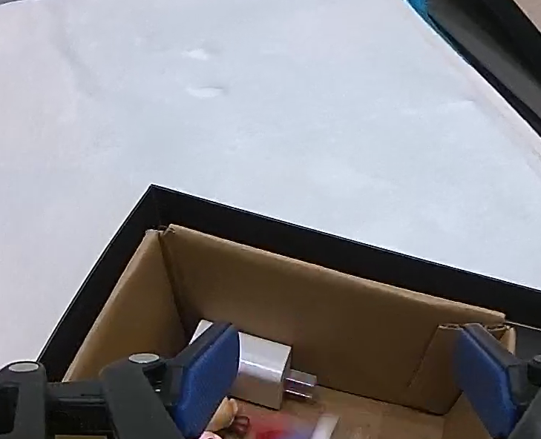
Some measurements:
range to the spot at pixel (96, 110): 43.1 cm
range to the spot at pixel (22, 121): 42.0 cm
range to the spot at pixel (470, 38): 57.9 cm
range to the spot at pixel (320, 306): 22.4 cm
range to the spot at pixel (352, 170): 39.2 cm
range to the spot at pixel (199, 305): 24.9 cm
